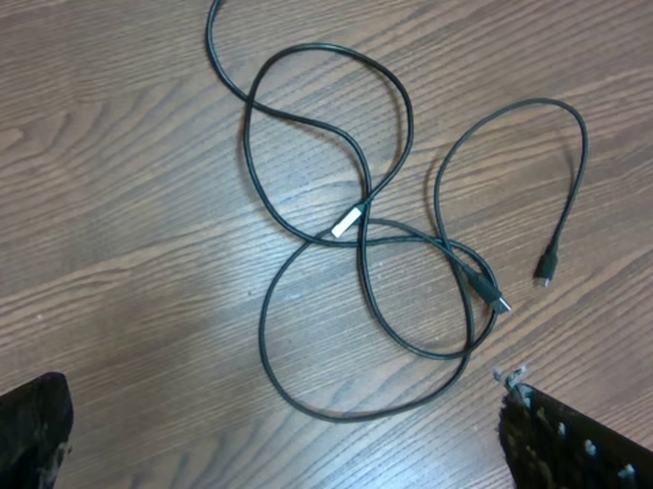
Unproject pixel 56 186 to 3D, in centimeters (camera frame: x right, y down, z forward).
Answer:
(-21.0, -4.5, 32.7)

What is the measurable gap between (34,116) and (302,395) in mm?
307

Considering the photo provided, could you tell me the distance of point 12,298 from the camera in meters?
0.31

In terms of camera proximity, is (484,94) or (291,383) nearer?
(291,383)

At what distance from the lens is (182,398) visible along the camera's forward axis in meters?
0.34

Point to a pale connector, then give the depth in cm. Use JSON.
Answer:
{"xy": [346, 222], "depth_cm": 36.6}

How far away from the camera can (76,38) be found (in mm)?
340

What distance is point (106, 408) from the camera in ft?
1.06

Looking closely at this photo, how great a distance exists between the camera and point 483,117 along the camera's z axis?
41.0 centimetres

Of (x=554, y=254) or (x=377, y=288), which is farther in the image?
(x=554, y=254)

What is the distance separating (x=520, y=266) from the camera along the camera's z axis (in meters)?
0.41

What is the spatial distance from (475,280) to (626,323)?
0.16m

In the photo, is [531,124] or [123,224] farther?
[531,124]

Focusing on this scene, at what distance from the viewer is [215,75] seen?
1.184 ft

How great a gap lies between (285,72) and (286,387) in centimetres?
26.2

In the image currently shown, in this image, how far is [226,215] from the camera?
0.35 m

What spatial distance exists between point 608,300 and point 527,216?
0.359 ft

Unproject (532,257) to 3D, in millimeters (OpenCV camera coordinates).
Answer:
(183, 12, 408)
